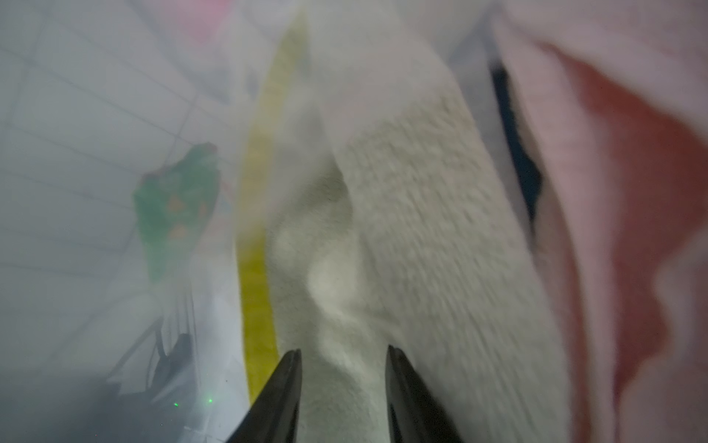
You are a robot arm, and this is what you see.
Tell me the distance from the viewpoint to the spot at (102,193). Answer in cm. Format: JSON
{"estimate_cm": 39.8}

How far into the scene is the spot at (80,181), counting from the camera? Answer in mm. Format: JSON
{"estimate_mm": 380}

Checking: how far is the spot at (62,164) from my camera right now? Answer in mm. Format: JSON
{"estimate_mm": 362}

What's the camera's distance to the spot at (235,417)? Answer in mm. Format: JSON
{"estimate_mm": 238}

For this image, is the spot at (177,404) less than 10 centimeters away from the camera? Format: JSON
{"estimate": false}

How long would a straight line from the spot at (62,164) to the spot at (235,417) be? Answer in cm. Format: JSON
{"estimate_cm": 41.9}

